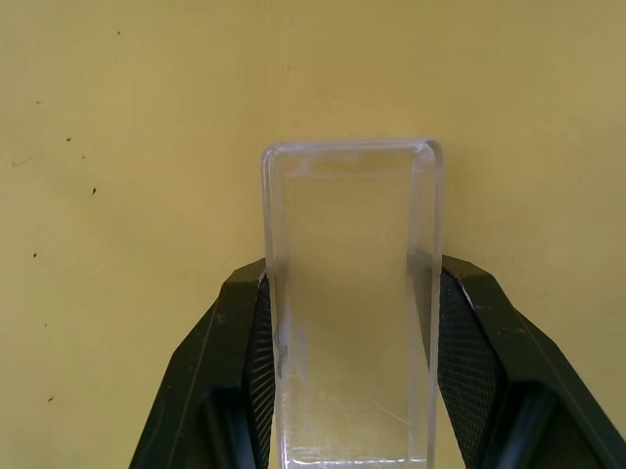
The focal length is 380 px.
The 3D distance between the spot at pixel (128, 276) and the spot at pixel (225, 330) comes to 5 centimetres.
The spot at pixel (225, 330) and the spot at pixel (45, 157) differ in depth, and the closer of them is the spot at pixel (225, 330).
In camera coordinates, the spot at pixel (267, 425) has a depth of 7 centimetres.
